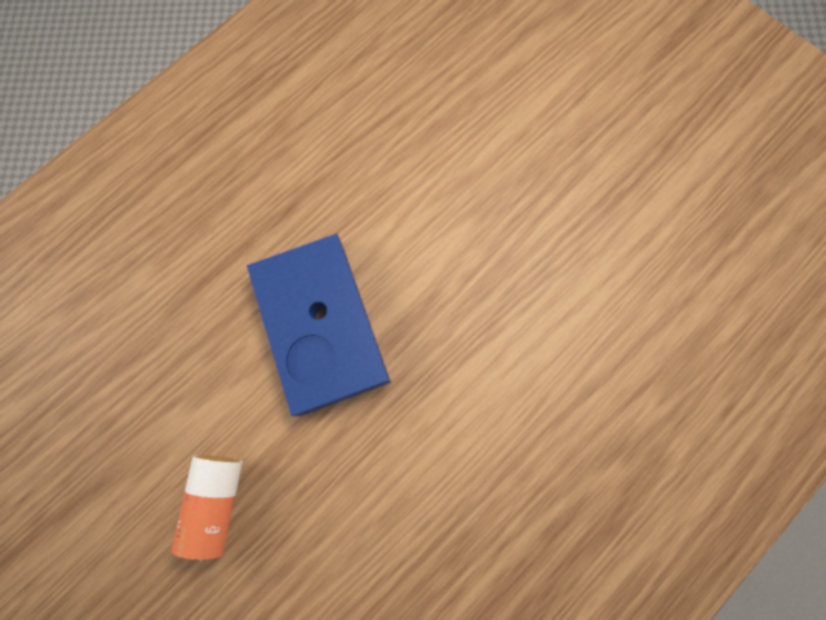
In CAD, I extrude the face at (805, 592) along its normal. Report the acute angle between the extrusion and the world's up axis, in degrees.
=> About 90°.
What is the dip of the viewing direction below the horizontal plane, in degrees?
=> About 77°.
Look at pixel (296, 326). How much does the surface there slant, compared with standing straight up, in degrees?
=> About 90°.
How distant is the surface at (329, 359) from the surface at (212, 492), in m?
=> About 0.12 m.
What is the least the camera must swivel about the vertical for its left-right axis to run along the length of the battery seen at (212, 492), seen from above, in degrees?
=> About 82°.
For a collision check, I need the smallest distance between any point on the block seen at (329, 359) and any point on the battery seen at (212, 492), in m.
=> About 0.05 m.
